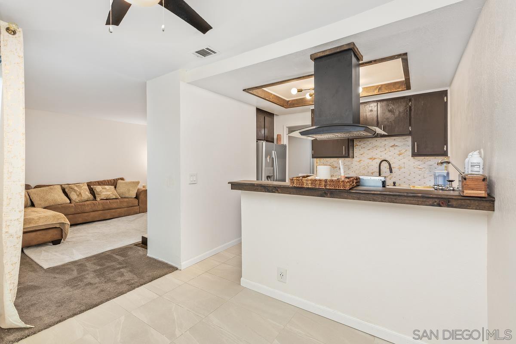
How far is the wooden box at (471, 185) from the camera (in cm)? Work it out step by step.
Edges: (459, 185), (487, 185)
Physical span ≈ 16.0 cm
Span in pixels = 487 - 459 = 28 px
Focal length ≈ 240 px
Distance from the camera = focal length · physical span / span in pixels = 240 · 16.0 / 28 = 137.1 cm
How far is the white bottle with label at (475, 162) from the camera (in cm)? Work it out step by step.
Edges: (476, 150), (476, 174)
Physical span ≈ 14.2 cm
Span in pixels = 174 - 150 = 24 px
Distance from the camera = focal length · physical span / span in pixels = 240 · 14.2 / 24 = 142.0 cm
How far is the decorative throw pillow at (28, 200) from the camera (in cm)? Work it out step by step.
Edges: (25, 189), (25, 207)
Physical span ≈ 34.4 cm
Span in pixels = 207 - 189 = 18 px
Distance from the camera = focal length · physical span / span in pixels = 240 · 34.4 / 18 = 458.7 cm
